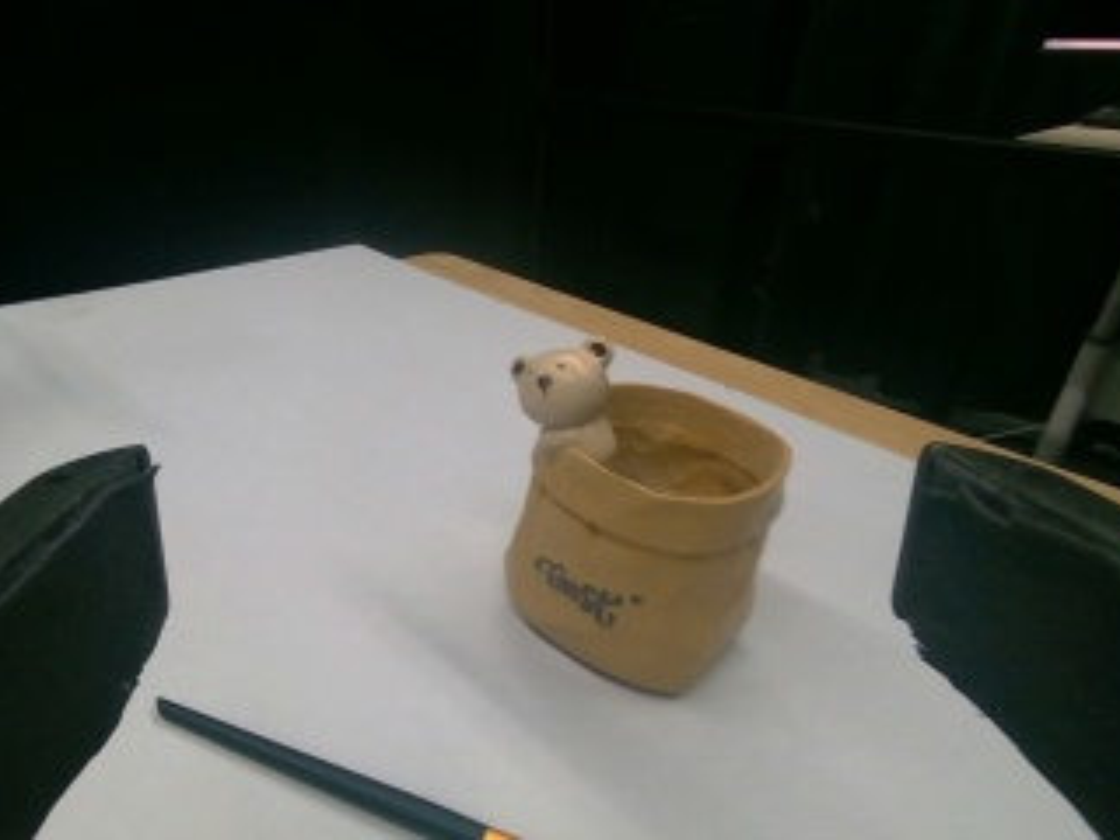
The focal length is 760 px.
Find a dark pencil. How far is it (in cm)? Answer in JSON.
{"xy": [320, 775], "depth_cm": 21.0}
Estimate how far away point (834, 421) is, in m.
0.469
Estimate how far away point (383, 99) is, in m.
1.369
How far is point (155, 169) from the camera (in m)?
1.113
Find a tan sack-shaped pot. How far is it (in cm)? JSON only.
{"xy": [645, 537], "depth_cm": 21.8}
